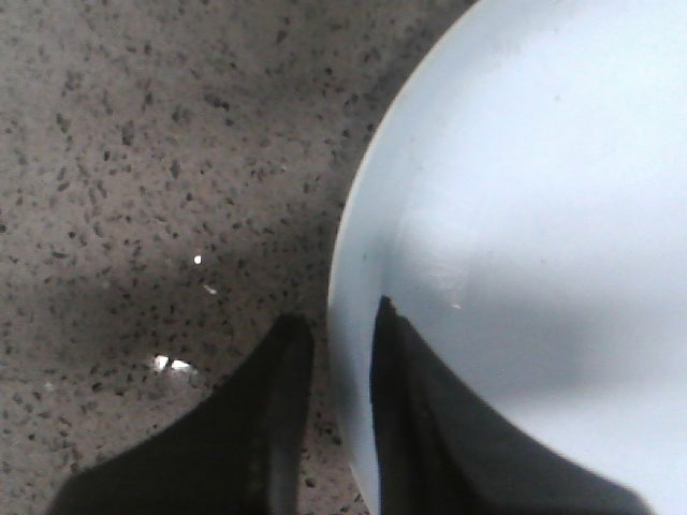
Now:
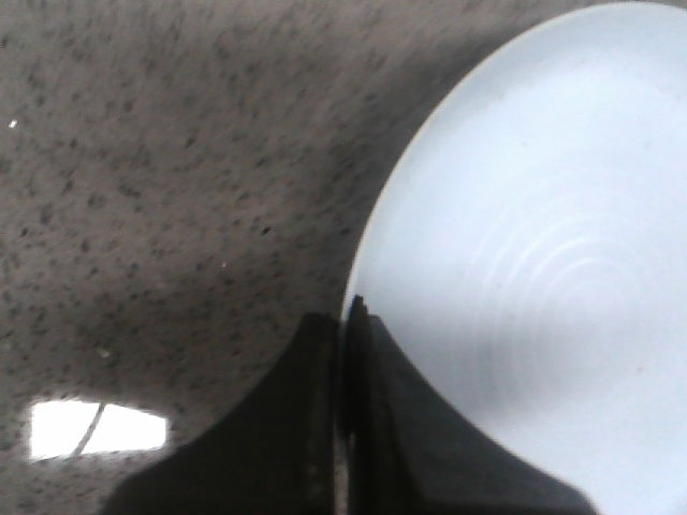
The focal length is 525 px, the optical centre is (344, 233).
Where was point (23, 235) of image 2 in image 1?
[105, 160]
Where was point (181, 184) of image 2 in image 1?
[278, 87]
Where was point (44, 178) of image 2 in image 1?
[121, 90]
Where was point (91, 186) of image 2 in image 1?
[175, 96]
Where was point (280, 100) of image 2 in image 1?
out of view
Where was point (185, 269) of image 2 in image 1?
[289, 193]
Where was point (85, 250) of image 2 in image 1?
[175, 174]
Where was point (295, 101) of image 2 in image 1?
out of view
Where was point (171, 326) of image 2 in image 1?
[278, 260]
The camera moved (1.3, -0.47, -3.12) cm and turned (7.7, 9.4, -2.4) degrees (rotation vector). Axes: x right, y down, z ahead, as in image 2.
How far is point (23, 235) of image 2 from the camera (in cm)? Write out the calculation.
In image 1: (105, 160)
Lens distortion: small
Without the rotation = (105, 160) rotated by (-7.7, -9.4, 2.4) degrees = (-3, 215)
Shift in x = -3 - 23 = -26 px
Pixels from centre = -3 - 344 = -347 px
Depth = (focal length · move right - pixels from centre · move ahead) / shift = (525 · 1.3 - (-347) · (-3.12)) / (-26) = (682.5 - 1082.64) / (-26) = -400.14 / (-26) = 15.4 cm
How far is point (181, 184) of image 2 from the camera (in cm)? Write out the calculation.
In image 1: (278, 87)
Lens distortion: small
Without the rotation = (278, 87) rotated by (-7.7, -9.4, 2.4) degrees = (196, 153)
Shift in y = 153 - 184 = -31 px
Pixels from centre = 153 - 233 = -80 px
Depth = (focal length · move down - pixels from centre · move ahead) / shift = (525 · (-0.47) - (-80) · (-3.12)) / (-31) = (-246.75 - 249.6) / (-31) = -496.35 / (-31) = 16.0 cm
